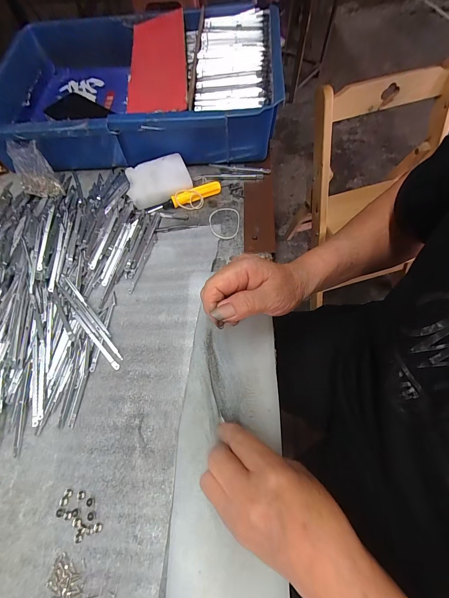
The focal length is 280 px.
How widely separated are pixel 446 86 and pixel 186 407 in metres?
0.875

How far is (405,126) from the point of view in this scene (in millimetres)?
1220

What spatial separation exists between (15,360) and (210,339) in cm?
19.7

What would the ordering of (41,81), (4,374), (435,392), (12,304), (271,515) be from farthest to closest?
(41,81) → (12,304) → (4,374) → (435,392) → (271,515)

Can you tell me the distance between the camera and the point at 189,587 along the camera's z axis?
19.8cm

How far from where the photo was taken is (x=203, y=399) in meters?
0.265

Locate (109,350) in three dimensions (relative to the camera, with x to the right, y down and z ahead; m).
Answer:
(-0.124, 0.056, 0.294)

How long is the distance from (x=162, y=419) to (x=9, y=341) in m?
0.180

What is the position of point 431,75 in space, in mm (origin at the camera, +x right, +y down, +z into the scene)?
(435, -467, 664)

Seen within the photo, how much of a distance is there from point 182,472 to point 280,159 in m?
1.362

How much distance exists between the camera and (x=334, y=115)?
2.211 feet

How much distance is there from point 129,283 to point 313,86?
159.2 cm

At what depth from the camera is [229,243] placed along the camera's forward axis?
1.194ft

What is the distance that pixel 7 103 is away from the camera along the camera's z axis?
0.431m

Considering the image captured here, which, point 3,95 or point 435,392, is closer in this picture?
point 435,392

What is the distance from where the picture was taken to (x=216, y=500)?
0.612 ft

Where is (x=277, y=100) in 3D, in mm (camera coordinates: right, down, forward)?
(60, -228, 354)

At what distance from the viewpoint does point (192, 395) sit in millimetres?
267

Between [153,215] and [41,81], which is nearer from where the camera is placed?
[153,215]

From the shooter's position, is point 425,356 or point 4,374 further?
point 4,374

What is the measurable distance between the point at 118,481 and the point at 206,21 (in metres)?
0.626

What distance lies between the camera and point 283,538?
16.6 cm

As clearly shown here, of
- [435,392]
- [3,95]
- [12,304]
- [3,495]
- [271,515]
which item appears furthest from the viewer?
[3,95]
